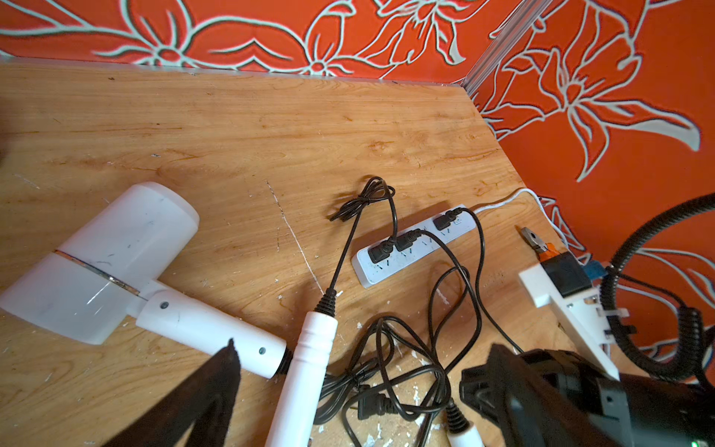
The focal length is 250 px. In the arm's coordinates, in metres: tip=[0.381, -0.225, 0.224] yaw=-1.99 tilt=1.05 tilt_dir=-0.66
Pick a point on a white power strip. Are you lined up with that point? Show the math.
White power strip: pixel (371, 272)
Spot straight below the gripper: (292, 367)
Error right in the image ≈ 0.086 m
Error up in the image ≈ 0.099 m
Image right, in the arm's axes = (cos(yaw), sin(yaw)) = (cos(-1.99), sin(-1.99)) = (-0.407, -0.913)
Image up, in the arm's axes = (-sin(yaw), cos(yaw)) = (0.913, -0.407)
Move = error right × image right + error up × image up = 0.086 × (-0.407, -0.913) + 0.099 × (0.913, -0.407) = (0.055, -0.119) m
New position = tip + move = (0.381, -0.225) + (0.055, -0.119) = (0.436, -0.344) m
Length of the move = √(0.055² + (-0.119)²) = 0.131 m
Lined up (within 0.02 m)? 0.131 ≥ 0.02, so no
